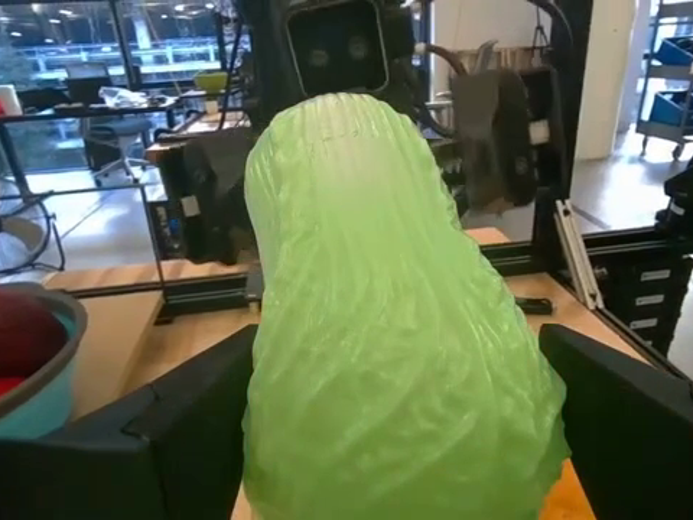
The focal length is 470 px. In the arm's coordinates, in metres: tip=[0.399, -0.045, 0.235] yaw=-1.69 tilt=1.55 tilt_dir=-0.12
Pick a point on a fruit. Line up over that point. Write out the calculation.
Fruit: pixel (0, 334)
Where the gripper would land: (411, 346)
Gap right in the image ≈ -0.286 m
Gap up in the image ≈ 0.199 m
Image right, in the arm's axes = (cos(yaw), sin(yaw)) = (cos(-1.69), sin(-1.69)) = (-0.119, -0.993)
Image up, in the arm's axes = (-sin(yaw), cos(yaw)) = (0.993, -0.119)
Move = gap right * image right + gap up * image up = -0.286 * (-0.119, -0.993) + 0.199 * (0.993, -0.119) = (0.232, 0.260) m
Target = tip + move = (0.399, -0.045) + (0.232, 0.260) = (0.631, 0.215) m
Distance to move = sqrt(0.232^2 + 0.260^2) = 0.348 m
Lined up before moving (within 0.02 m)? 0.348 >= 0.02, so no
